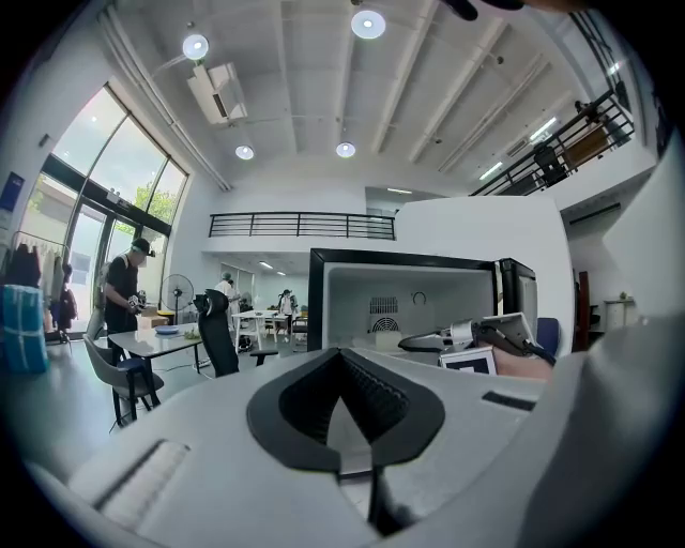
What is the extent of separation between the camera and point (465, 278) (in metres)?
0.331

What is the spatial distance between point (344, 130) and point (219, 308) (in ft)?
17.807

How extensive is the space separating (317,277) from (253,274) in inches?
241.22

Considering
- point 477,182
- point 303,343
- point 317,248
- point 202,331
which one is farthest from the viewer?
point 477,182

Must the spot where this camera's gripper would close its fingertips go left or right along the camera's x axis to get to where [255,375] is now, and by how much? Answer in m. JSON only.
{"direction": "left", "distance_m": 0.051}

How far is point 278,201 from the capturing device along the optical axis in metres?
4.569

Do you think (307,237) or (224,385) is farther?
(307,237)

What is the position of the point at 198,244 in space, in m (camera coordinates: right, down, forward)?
(-4.027, -0.765, 3.650)

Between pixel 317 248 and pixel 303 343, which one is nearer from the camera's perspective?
pixel 317 248

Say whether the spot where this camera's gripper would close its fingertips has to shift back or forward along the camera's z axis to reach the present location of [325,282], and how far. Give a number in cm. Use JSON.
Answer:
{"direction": "forward", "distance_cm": 12.7}

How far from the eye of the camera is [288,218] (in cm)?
455.7

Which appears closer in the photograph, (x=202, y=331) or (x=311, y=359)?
(x=311, y=359)

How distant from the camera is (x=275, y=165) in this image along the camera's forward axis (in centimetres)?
458.9

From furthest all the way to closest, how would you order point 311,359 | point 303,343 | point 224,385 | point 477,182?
point 477,182 → point 303,343 → point 311,359 → point 224,385

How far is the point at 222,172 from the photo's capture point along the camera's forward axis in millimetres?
3957

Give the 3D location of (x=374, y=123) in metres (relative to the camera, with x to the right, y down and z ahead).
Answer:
(0.939, -4.284, 3.650)

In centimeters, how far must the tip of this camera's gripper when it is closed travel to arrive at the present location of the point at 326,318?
12.6

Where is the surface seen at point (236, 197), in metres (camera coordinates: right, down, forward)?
(-3.399, -2.397, 4.404)

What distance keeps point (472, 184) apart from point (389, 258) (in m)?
7.987

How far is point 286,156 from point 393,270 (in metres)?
6.169

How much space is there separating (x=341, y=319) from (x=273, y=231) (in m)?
4.680

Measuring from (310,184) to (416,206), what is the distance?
3249mm

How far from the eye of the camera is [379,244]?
4.747m

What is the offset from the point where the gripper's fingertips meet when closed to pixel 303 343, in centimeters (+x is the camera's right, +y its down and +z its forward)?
(-87.4, 157.4, 333.9)

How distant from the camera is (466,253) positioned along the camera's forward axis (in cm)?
218.1

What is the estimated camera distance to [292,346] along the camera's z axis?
10.361 ft

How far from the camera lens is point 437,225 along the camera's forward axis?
2.855 metres
